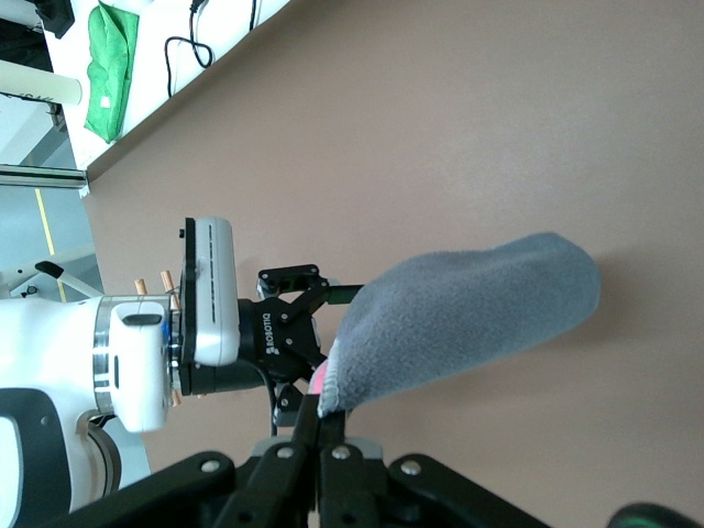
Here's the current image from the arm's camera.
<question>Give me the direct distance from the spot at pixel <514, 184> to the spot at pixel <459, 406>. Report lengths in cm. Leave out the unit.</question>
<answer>31.8</answer>
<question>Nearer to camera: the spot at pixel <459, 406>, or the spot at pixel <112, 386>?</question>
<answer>spot at pixel <112, 386></answer>
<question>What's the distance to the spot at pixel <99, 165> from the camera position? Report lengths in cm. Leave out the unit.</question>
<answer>107.5</answer>
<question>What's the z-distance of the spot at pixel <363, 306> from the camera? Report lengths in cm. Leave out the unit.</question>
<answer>18.6</answer>
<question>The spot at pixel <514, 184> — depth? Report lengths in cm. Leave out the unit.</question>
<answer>53.9</answer>
